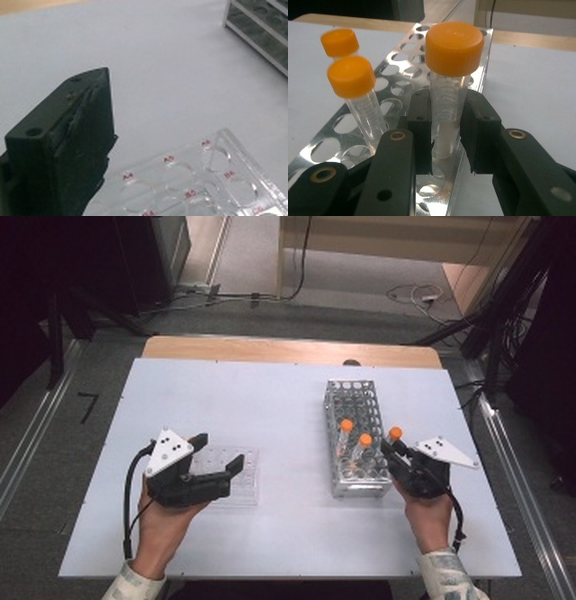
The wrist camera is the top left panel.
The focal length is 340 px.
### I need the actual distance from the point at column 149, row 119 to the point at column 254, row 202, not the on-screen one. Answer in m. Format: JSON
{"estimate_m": 0.15}

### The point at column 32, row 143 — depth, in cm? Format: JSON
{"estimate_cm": 7}

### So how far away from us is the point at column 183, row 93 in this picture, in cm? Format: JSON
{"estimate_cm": 33}

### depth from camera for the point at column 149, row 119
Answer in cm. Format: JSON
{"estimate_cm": 30}

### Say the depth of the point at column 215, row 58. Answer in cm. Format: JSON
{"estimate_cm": 37}

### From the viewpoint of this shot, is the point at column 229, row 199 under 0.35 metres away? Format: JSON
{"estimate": true}

